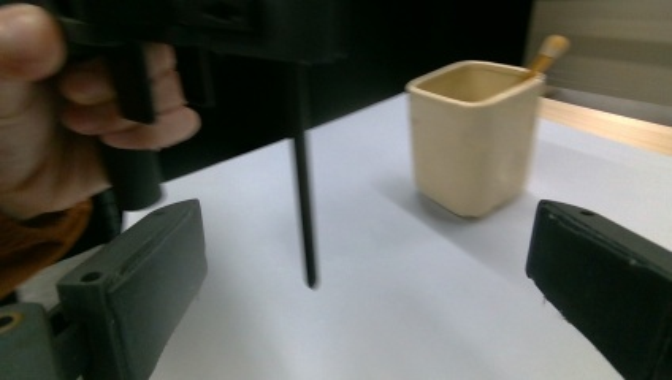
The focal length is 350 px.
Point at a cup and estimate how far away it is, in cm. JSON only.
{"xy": [469, 91], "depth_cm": 31.9}
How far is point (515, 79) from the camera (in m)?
0.280
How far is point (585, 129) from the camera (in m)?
0.409
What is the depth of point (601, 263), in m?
0.070
